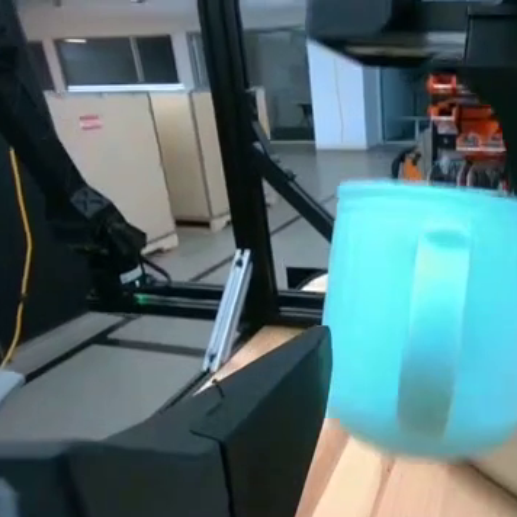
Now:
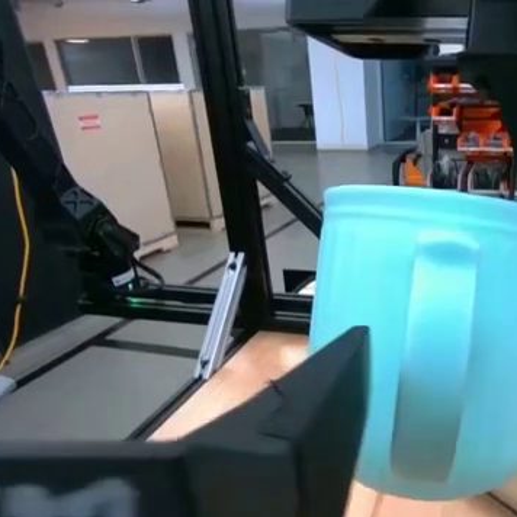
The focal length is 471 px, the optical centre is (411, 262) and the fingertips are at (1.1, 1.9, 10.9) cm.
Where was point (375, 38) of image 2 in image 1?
[383, 51]
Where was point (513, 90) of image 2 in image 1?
[505, 99]
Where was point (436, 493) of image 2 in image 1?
[433, 447]
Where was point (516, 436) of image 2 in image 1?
[503, 406]
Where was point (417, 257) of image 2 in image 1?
[419, 251]
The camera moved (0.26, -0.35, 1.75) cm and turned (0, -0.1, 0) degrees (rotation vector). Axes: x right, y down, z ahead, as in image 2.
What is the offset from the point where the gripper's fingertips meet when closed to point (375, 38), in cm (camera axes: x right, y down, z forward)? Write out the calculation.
Same point in image 1: (383, 51)
Lens distortion: small
Corrected for the turn = (383, 51) rotated by (0, 0.1, 0) degrees = (384, 51)
Shift in y = 51 − 38 = 13 px
Pixels from centre = 51 − 262 = -211 px
Depth = (focal length × move down − pixels from centre × move ahead) ÷ shift = (471 × (-0.35) − (-211) × 1.75) ÷ 13 = (-164.85 − (-369.25)) ÷ 13 = 204.4 ÷ 13 = 15.7 cm
Right of the camera = (x − centre x) × depth ÷ focal length = (375 − 411) × 15.7 ÷ 471 = -1.2 cm
Down from the camera = (y − centre y) × depth ÷ focal length = (38 − 262) × 15.7 ÷ 471 = -7.5 cm
Offset = (right, down, depth) − fingertips = (-1.2, -7.5, 15.7) − (1.1, 1.9, 10.9) = (-2.3, -9.4, 4.8) cm
If I closed now, would that point be between the fingertips? no
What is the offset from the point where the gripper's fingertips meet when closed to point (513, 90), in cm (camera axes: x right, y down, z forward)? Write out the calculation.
Same point in image 1: (505, 99)
Lens distortion: small
Corrected for the turn = (505, 99) rotated by (0, 0.1, 0) degrees = (506, 99)
Shift in y = 99 − 90 = 9 px, too small to triangulate
Depth by eye ≈ 13.5 cm
Right of the camera = (x − centre x) × depth ÷ focal length = (513 − 411) × 13.5 ÷ 471 = 2.9 cm
Down from the camera = (y − centre y) × depth ÷ focal length = (90 − 262) × 13.5 ÷ 471 = -4.9 cm
Offset = (right, down, depth) − fingertips = (2.9, -4.9, 13.5) − (1.1, 1.9, 10.9) = (1.8, -6.8, 2.6) cm
If I closed now, would that point be between the fingertips? no
